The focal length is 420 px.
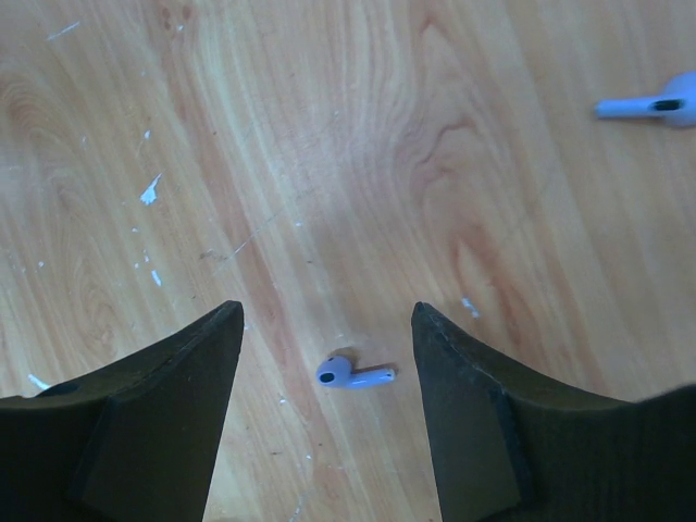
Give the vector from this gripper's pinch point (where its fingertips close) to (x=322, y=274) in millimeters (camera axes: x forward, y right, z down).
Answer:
(38, -3, -12)

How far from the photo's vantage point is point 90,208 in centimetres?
22.0

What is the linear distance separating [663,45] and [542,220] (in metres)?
0.07

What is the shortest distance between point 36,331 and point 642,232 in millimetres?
305

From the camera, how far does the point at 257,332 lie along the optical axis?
0.658ft

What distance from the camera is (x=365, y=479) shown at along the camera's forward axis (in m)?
0.19

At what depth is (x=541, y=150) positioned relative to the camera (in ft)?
0.51

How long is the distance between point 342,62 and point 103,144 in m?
0.13

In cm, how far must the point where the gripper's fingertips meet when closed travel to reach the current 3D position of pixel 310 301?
4.2

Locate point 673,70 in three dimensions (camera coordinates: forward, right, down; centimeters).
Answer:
(14.0, 11.0, -6.3)

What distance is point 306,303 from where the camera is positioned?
0.627 ft

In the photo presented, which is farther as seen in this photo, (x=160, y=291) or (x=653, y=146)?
(x=160, y=291)

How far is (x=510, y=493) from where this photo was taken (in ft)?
0.23

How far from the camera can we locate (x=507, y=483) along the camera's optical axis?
6.8 centimetres

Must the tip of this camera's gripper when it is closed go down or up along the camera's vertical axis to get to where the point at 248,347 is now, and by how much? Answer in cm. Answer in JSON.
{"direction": "down", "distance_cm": 2.3}

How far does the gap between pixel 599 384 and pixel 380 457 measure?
0.316ft

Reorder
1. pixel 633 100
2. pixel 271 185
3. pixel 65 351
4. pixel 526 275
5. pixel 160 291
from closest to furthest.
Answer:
1. pixel 633 100
2. pixel 526 275
3. pixel 271 185
4. pixel 160 291
5. pixel 65 351

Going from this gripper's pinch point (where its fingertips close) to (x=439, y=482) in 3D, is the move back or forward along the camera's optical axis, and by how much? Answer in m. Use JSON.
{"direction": "back", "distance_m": 0.037}

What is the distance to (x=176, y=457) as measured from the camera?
93 millimetres

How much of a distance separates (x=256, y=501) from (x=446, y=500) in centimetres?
14.4

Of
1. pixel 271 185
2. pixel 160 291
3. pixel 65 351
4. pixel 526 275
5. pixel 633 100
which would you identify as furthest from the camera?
pixel 65 351

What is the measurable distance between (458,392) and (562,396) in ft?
0.09

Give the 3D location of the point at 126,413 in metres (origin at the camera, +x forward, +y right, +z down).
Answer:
(0.071, -0.037, 0.026)

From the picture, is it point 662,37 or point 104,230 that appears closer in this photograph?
point 662,37

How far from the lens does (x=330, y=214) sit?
7.17 inches

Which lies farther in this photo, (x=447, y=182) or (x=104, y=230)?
(x=104, y=230)

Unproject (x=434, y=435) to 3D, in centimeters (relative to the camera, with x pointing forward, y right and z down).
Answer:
(11.7, 2.5, 4.9)
